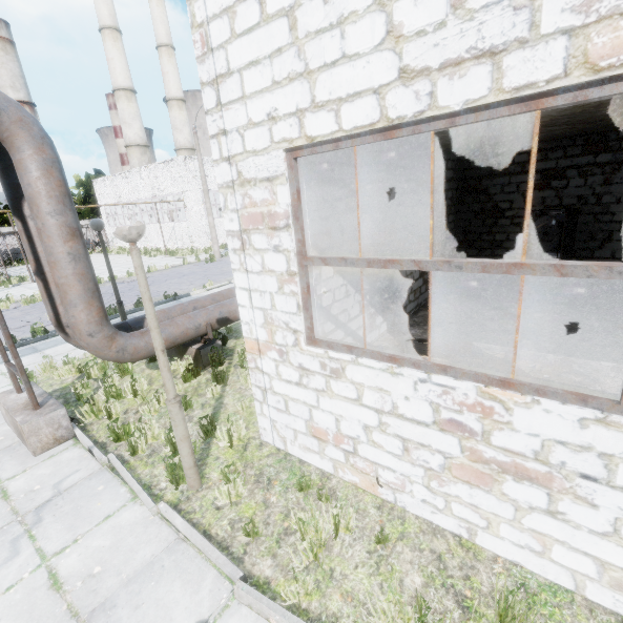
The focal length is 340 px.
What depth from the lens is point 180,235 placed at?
3177 centimetres

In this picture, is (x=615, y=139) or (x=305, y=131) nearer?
(x=305, y=131)

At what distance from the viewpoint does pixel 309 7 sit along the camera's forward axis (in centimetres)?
276

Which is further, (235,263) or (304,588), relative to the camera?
(235,263)

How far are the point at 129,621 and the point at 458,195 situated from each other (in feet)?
39.3

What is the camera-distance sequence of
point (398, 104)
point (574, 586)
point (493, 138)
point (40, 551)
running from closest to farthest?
point (398, 104) → point (574, 586) → point (40, 551) → point (493, 138)

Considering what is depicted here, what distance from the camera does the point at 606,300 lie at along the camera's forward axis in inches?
324

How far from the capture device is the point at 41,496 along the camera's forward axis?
4568 millimetres

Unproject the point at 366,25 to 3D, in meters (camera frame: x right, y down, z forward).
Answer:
(0.42, -2.16, 2.53)

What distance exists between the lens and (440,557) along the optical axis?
3.25 metres

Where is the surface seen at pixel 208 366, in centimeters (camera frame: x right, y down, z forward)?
(-234, 125, 775)

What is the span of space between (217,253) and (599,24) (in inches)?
988

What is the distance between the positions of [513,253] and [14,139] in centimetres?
1193

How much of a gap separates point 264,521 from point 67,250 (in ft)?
16.2

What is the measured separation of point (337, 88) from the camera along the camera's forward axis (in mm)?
2813

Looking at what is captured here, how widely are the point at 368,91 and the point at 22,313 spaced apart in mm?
17467

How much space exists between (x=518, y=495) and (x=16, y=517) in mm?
5743

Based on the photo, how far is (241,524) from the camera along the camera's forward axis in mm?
3833

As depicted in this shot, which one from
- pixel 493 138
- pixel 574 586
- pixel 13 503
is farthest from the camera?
pixel 493 138

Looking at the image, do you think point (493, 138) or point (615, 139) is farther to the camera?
point (615, 139)

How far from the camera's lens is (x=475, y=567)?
313 centimetres

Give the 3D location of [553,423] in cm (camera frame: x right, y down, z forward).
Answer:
(188, 87, 256)

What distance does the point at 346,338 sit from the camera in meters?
6.28
